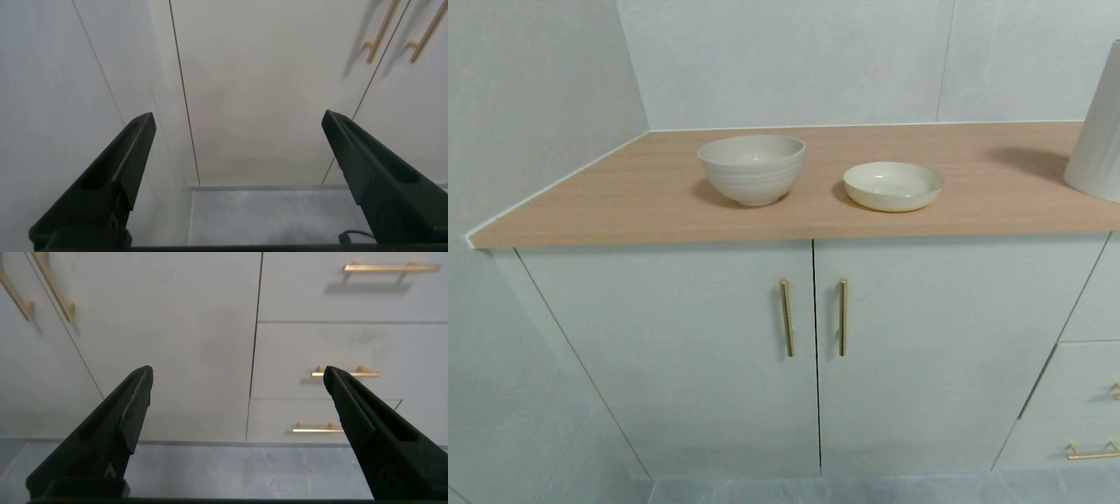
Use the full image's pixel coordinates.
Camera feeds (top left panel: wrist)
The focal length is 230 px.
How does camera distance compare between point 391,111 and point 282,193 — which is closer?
point 391,111

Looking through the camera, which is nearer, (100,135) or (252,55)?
(100,135)

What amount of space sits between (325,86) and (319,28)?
0.129 meters

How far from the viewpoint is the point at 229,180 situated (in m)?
0.732

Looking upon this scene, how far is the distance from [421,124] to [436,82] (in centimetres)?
12.3

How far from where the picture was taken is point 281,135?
578 millimetres

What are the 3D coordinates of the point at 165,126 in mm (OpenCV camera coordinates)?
(-116, -4, 460)

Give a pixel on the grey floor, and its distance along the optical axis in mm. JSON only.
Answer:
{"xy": [281, 209], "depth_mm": 781}

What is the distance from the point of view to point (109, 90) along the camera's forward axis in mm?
235

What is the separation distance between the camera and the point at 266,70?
1.438 ft

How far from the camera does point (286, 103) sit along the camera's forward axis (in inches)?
19.69

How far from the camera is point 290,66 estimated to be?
0.435 meters

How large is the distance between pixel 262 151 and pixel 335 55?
30.4 cm

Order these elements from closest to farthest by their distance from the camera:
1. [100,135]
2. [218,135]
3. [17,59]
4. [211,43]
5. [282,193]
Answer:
[17,59] → [100,135] → [211,43] → [218,135] → [282,193]

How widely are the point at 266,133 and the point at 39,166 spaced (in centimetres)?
48.2

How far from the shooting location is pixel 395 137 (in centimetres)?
57.2

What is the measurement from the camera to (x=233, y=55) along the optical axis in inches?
16.28

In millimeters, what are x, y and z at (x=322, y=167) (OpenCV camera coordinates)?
(306, 120, 689)
